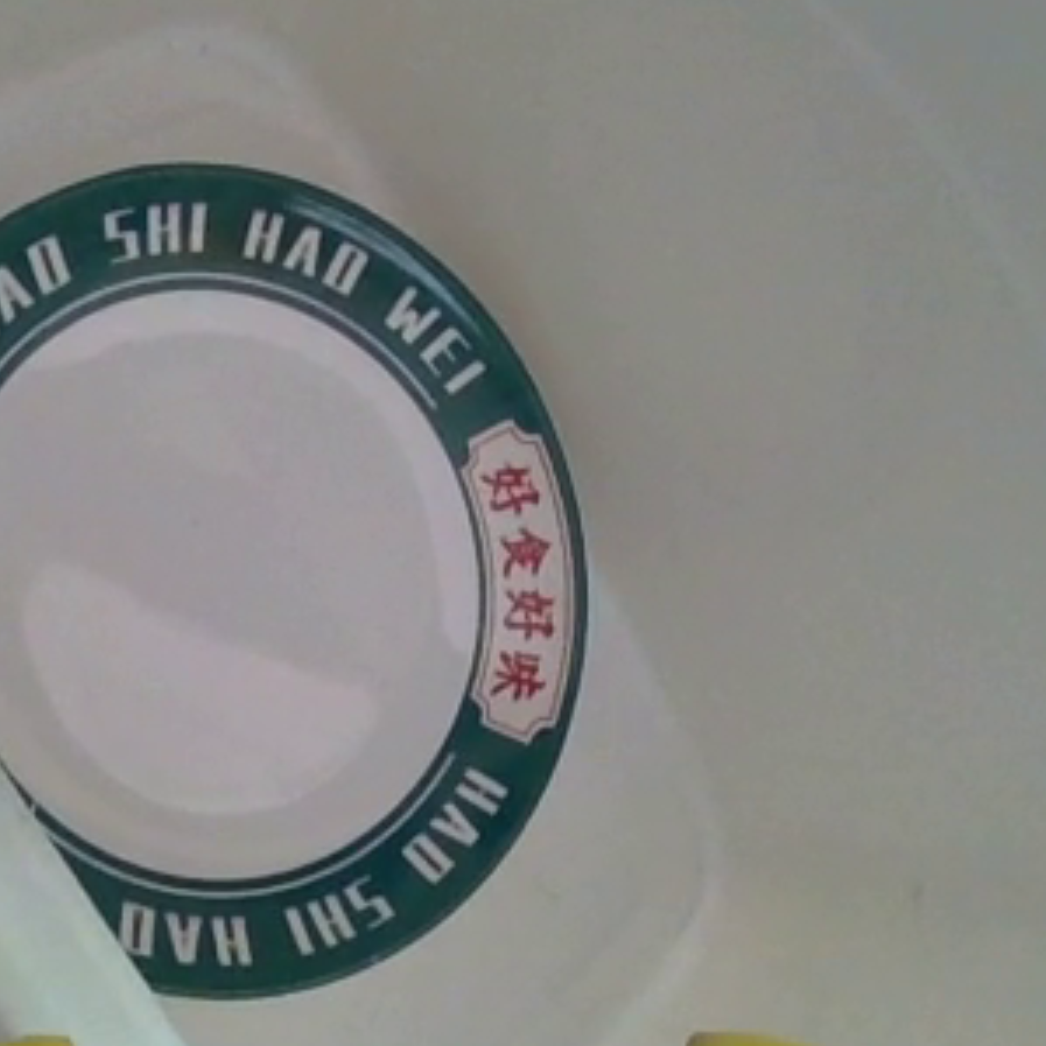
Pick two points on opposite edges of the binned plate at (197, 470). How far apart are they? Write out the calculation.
True span ≈ 17.9 cm
Edges: (25, 212), (477, 886)
Apparent span = √((477 - 25)² + (886 - 212)²) = 812 px
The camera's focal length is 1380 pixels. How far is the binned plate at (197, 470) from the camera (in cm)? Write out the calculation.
Depth = focal length · true span / apparent span = 1380 · 17.9 / 812 = 30.4 cm
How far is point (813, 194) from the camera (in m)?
0.267
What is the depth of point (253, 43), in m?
0.334
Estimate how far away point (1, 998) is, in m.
0.117
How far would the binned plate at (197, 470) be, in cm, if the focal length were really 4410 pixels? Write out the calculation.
Depth = focal length · true span / apparent span = 4410 · 17.9 / 812 = 97.2 cm
